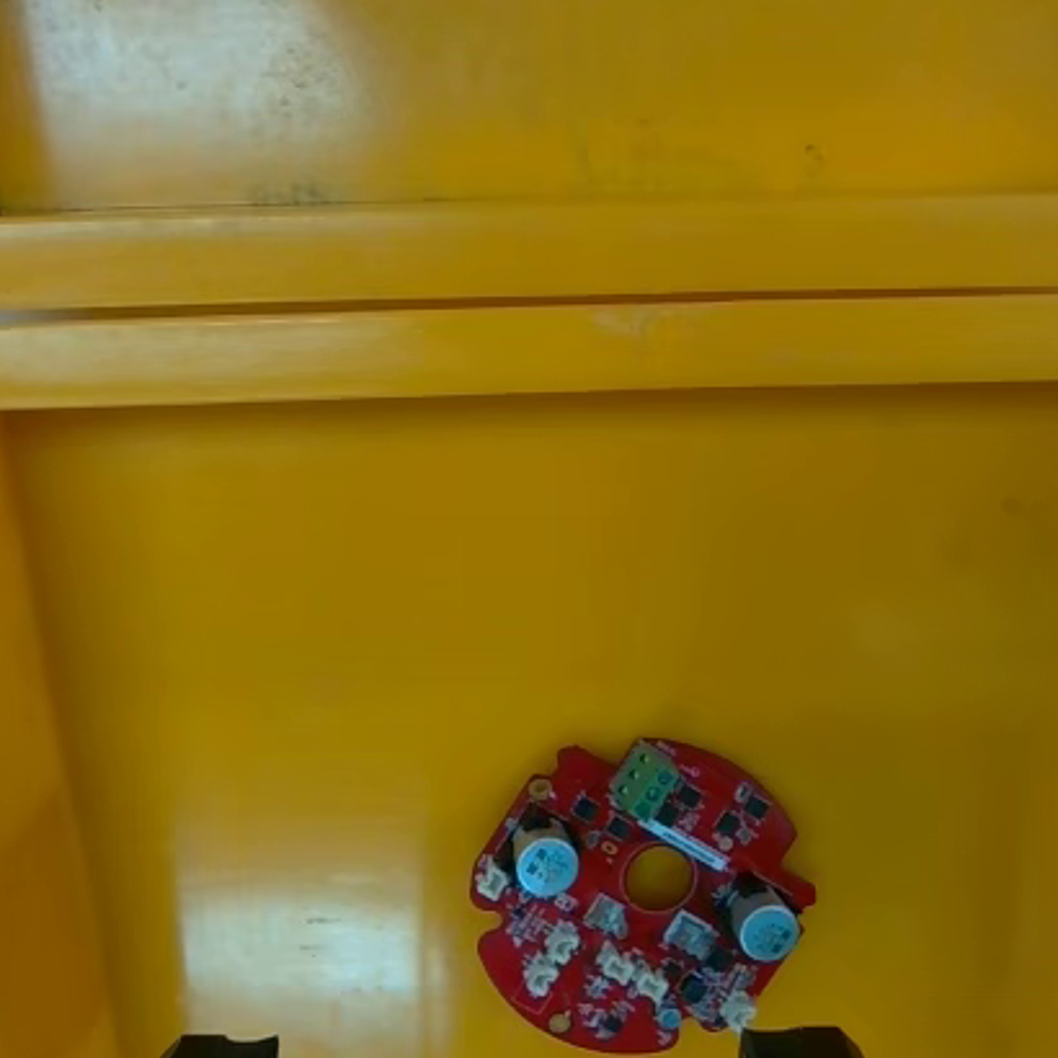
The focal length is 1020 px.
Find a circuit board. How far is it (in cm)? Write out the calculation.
Pixel: (641, 894)
Opposite edges: (558, 1039), (716, 757)
Span in the image = √((716 - 558)² + (1039 - 757)²) = 323 px
Real span ≈ 9.0 cm
Depth = focal length × real span / span in the image = 1020 × 9.0 / 323 = 28.4 cm
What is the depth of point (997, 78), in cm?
22.4
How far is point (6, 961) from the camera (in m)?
0.241
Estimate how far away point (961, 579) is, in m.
0.260
